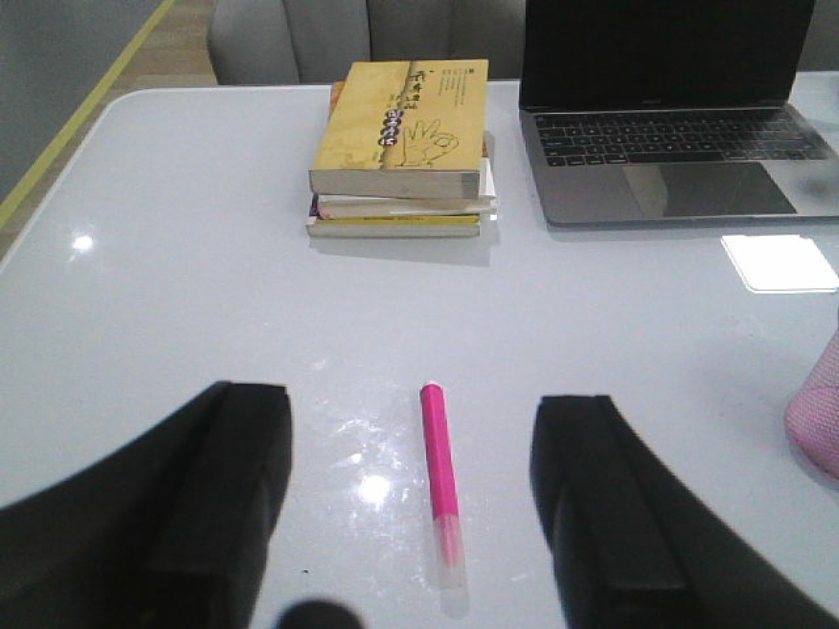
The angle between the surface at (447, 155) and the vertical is 87°.
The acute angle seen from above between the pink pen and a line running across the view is 85°.
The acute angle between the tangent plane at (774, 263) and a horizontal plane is 0°.
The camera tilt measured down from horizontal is 46°.
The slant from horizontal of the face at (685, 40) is 82°.
